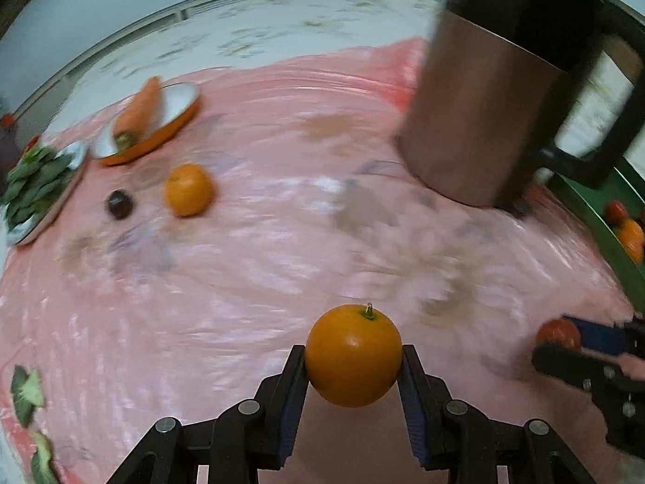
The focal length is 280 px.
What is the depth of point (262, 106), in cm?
27.4
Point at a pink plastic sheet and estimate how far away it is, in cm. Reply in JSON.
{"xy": [257, 263], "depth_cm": 18.7}
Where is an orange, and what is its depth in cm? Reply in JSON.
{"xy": [353, 355], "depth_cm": 9.6}
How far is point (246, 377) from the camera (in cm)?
15.2
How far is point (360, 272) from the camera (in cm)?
18.6
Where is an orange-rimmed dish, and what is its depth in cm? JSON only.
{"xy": [173, 120], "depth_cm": 24.7}
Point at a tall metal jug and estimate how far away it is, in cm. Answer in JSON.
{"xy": [484, 105], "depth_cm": 16.3}
